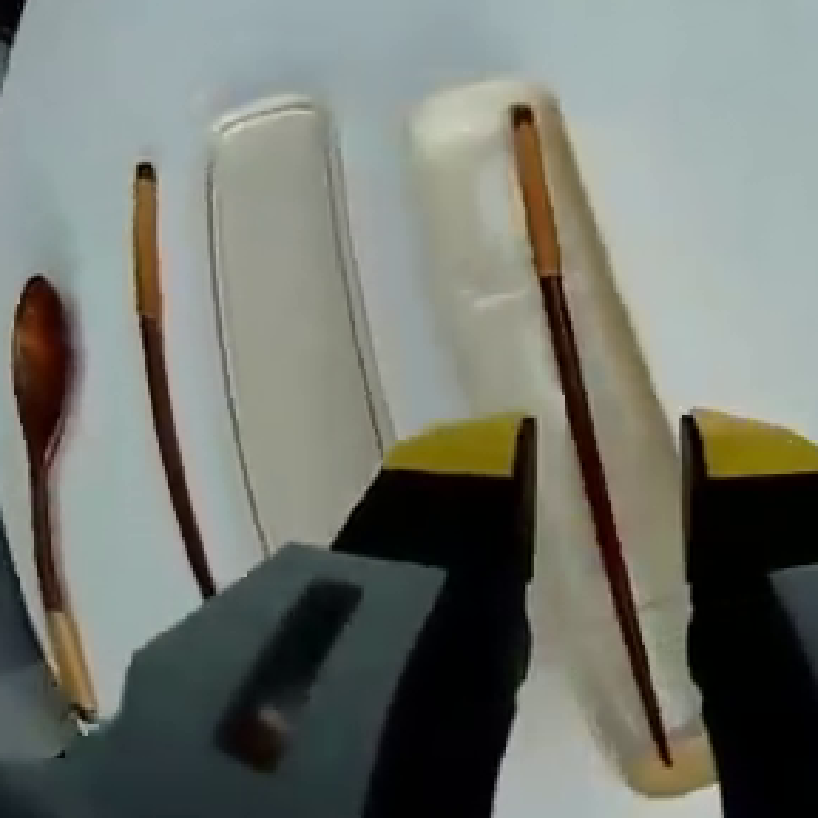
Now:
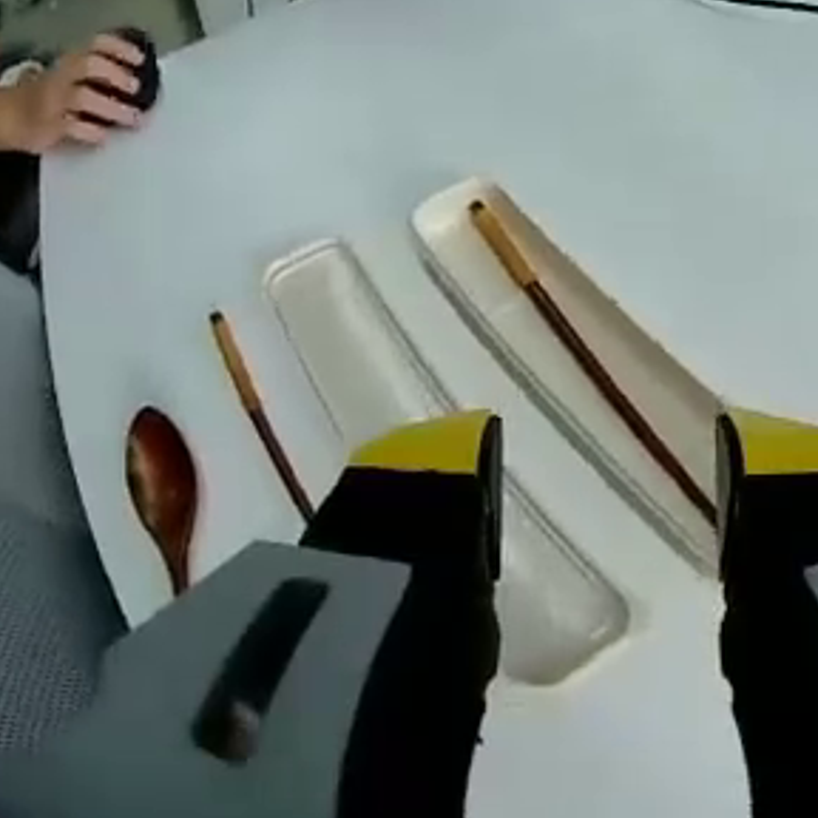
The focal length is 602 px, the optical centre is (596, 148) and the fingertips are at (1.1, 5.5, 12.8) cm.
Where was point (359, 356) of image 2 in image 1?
[282, 285]
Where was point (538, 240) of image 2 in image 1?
[576, 194]
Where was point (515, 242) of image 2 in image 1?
[550, 189]
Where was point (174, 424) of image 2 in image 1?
[62, 307]
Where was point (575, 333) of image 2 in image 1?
[572, 340]
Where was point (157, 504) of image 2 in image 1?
[30, 400]
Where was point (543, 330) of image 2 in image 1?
[536, 326]
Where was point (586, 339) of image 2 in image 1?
[581, 349]
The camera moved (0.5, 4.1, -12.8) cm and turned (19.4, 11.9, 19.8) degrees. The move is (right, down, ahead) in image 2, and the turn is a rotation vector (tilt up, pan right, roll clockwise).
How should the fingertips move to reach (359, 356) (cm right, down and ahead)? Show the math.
In image 1: (282, 285)
Lens distortion: large, but it mostly cancels out here
Without the rotation = (282, 285) rotated by (-19.4, -11.9, -19.8) degrees = (148, 741)
Parallax in y = 741 - 356 = 385 px
Pixels from centre = 741 - 148 = 593 px
Depth = (focal length * move down - pixels from centre * move ahead) / parallax = (602 * 4.1 - 593 * (-12.8)) / 385 = (2468.2 - (-7590.4)) / 385 = 10058.6 / 385 = 26.1 cm
Right of the camera ≈ -11.5 cm
Down from the camera ≈ 10.1 cm
From the fingertips = (right, down, depth) - fingertips = (-11.5, 10.1, 26.1) - (1.1, 5.5, 12.8) = (-12.6, 4.6, 13.3) cm
Would closing now pinch that exact spot? no
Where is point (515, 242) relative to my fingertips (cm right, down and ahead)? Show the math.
In image 1: (550, 189)
Lens distortion: small
Without the rotation = (550, 189) rotated by (-19.4, -11.9, -19.8) degrees = (469, 448)
Parallax in y = 448 - 242 = 206 px
Pixels from centre = 448 - 148 = 300 px
Depth = (focal length * move down - pixels from centre * move ahead) / parallax = (602 * 4.1 - 300 * (-12.8)) / 206 = (2468.2 - (-3840)) / 206 = 6308.2 / 206 = 30.6 cm
Right of the camera = (x - centre x) * depth / focal length = (515 - 596) * 30.6 / 602 = -4.1 cm
Down from the camera = (y - centre y) * depth / focal length = (242 - 148) * 30.6 / 602 = 4.8 cm
From the fingertips = (right, down, depth) - fingertips = (-4.1, 4.8, 30.6) - (1.1, 5.5, 12.8) = (-5.2, -0.7, 17.8) cm
Would closing now pinch that exact spot? no
